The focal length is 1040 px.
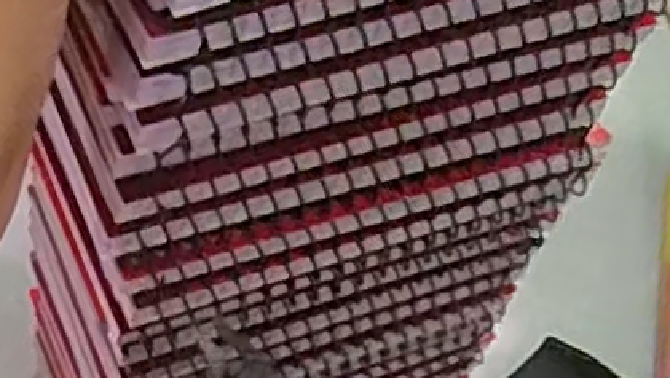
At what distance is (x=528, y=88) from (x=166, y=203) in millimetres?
91

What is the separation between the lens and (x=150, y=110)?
202 mm

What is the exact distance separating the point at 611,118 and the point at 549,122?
297 mm

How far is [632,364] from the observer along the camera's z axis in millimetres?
450

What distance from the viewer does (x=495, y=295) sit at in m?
0.322

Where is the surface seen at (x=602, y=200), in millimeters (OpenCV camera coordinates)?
(125, 5, 515)

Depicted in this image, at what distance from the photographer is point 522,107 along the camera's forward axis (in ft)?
0.839

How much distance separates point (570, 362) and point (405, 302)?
0.444 ft

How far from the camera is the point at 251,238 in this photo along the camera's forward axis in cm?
24.3

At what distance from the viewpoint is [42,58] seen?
0.527 feet

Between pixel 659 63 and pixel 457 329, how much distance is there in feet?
0.980

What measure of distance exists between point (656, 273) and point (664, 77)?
0.415 ft

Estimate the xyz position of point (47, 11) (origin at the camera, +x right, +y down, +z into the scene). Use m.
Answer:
(-0.045, -0.028, 0.158)

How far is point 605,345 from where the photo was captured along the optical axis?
455 mm

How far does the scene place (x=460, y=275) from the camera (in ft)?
0.991

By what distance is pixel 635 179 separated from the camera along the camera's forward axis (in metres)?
0.521

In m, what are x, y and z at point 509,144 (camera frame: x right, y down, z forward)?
(0.042, -0.011, 0.262)
